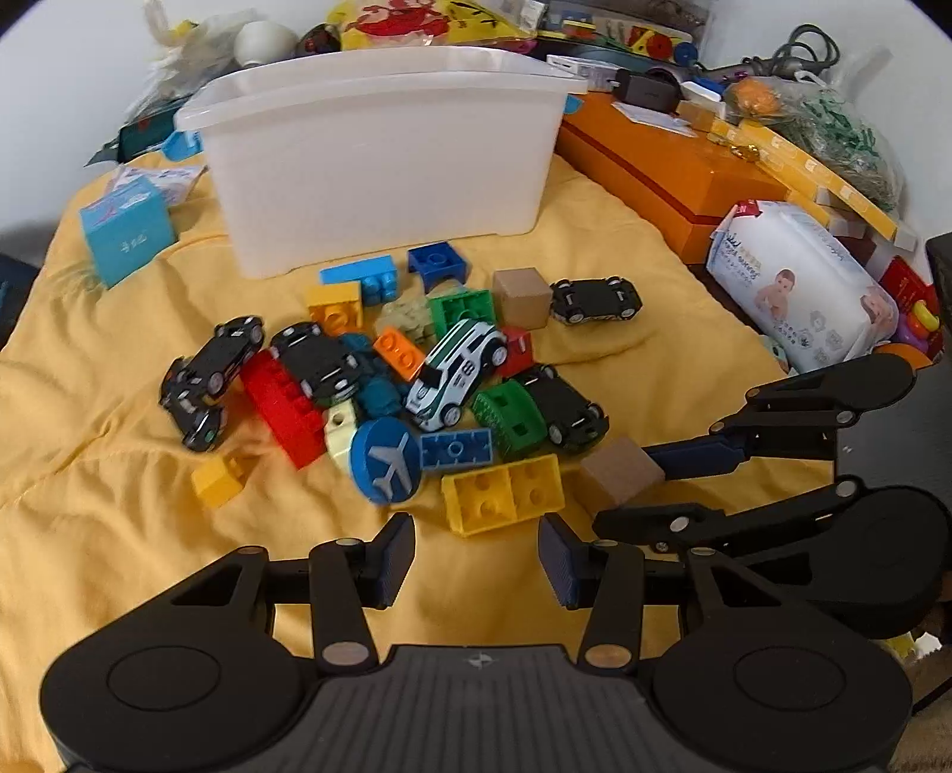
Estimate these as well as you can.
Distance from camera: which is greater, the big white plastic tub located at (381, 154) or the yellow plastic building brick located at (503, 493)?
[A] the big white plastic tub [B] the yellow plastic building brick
[A]
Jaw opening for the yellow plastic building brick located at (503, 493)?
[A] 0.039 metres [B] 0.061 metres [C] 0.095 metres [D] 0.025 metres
[D]
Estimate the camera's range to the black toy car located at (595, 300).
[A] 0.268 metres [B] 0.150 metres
[A]
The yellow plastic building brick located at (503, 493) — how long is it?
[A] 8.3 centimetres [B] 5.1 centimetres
[B]
